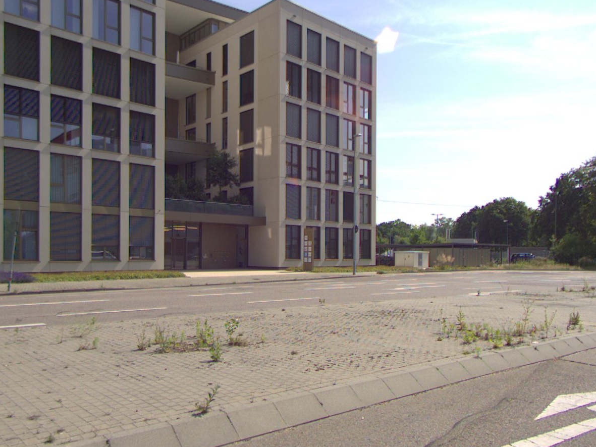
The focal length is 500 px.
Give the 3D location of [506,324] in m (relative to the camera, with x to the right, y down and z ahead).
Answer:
(3.49, 1.66, 8.81)

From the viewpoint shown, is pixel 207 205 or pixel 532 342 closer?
pixel 532 342

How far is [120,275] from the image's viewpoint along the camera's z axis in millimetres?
27646

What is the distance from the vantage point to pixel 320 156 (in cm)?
4828

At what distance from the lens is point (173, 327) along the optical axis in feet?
24.7

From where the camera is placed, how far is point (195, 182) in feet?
142

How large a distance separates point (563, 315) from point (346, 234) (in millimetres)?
41065

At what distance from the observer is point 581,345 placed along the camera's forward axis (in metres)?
8.20

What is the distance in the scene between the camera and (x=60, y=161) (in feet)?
98.6

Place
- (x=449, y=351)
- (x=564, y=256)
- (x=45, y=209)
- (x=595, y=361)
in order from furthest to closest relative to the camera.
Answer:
(x=564, y=256)
(x=45, y=209)
(x=595, y=361)
(x=449, y=351)

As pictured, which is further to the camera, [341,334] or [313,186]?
[313,186]

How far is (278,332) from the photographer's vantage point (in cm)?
743

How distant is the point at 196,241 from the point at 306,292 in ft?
89.7

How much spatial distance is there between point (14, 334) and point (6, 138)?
2563cm

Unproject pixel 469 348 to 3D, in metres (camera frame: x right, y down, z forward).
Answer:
(2.18, 1.55, 6.62)

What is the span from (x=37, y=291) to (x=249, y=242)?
29.6m

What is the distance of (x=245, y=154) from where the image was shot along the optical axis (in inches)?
1847

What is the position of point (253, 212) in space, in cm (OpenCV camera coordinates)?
(-405, -96, 4392)

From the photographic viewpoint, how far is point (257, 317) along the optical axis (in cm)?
889

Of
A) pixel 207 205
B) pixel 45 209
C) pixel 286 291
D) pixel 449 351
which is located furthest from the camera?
pixel 207 205

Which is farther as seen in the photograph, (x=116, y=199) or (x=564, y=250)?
(x=564, y=250)

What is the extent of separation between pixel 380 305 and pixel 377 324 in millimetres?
2854

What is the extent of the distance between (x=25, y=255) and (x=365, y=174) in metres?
35.9
